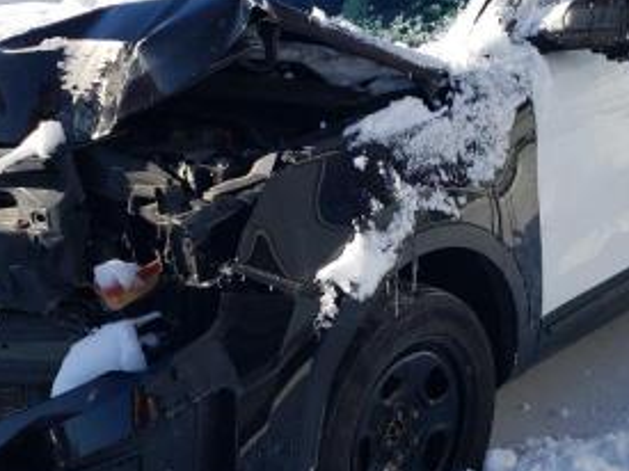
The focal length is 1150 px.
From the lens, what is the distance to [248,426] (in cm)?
253

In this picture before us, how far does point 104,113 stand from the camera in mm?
2554

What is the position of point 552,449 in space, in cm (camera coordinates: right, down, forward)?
(73, 66, 352)

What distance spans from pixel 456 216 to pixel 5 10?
168cm

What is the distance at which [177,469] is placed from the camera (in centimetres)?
248

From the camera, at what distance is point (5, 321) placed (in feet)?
8.57

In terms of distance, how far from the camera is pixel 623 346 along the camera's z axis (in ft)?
14.7

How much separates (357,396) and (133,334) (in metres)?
0.60

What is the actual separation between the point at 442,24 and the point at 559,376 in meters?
1.54

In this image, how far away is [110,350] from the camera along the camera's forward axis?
244 cm

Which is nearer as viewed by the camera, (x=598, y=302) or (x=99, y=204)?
(x=99, y=204)

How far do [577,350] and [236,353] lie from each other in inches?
89.8

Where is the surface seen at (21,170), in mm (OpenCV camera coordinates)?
(-652, -145, 2564)

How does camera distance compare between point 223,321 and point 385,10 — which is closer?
point 223,321

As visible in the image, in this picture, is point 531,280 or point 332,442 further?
point 531,280

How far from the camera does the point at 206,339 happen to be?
2.48m

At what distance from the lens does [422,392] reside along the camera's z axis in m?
3.04

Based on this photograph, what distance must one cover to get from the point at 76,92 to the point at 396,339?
969mm

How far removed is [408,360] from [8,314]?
3.28 feet

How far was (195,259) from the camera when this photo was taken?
2445 mm

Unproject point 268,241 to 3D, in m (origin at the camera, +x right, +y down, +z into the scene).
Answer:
(-0.10, 0.01, 2.52)
